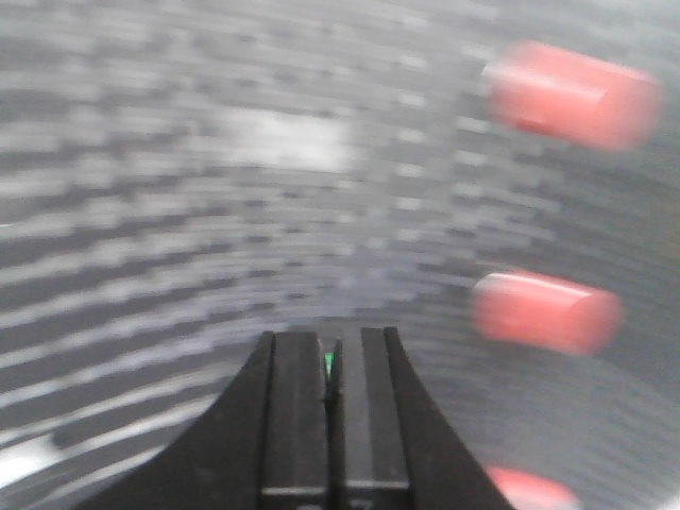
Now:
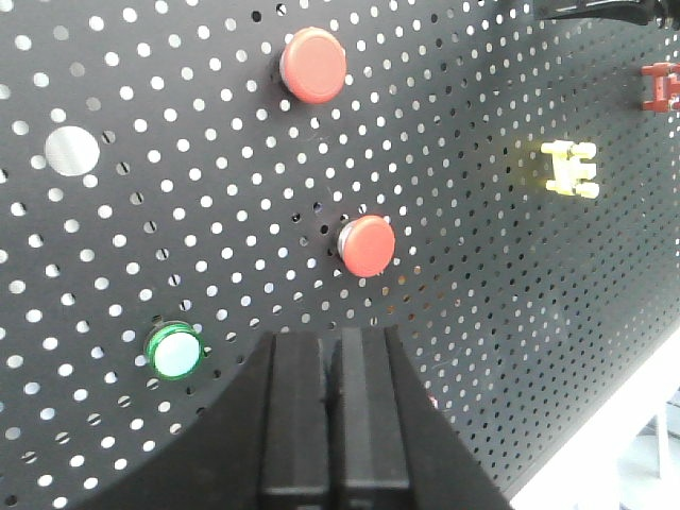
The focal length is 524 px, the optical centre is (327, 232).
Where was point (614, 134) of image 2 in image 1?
out of view
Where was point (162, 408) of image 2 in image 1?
hidden
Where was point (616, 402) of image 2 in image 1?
out of view
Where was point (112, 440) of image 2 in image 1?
hidden
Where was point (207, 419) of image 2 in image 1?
on the gripper
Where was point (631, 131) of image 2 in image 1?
out of view
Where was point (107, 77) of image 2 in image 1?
[271, 56]
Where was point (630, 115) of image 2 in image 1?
out of view
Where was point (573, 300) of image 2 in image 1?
out of view
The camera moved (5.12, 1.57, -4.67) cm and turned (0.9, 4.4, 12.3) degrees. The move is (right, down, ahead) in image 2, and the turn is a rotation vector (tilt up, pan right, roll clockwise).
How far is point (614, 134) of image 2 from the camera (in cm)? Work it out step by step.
In image 1: out of view, so can't triangulate
Depth ≈ 48.8 cm
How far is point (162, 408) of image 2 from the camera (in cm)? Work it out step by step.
In image 1: hidden, so can't triangulate
Depth ≈ 28.5 cm
